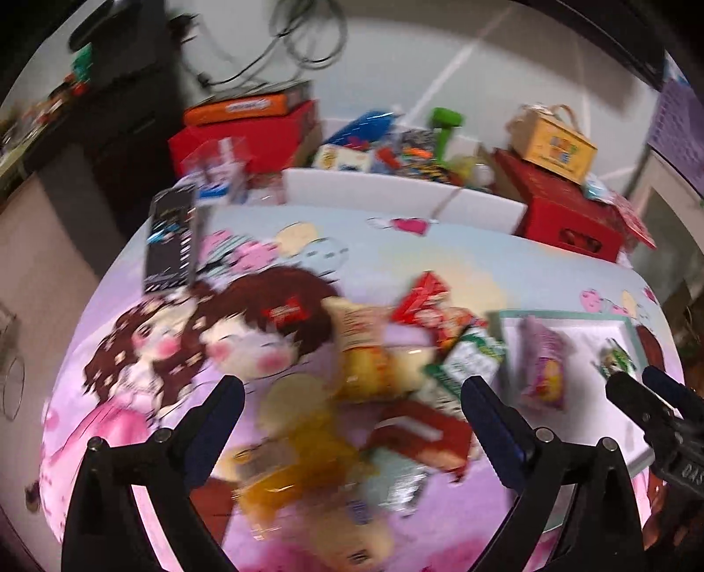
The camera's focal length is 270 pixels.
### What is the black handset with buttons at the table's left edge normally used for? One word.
Calling

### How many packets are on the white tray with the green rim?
Two packets

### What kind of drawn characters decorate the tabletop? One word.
Girls

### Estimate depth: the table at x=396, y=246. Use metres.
0.337m.

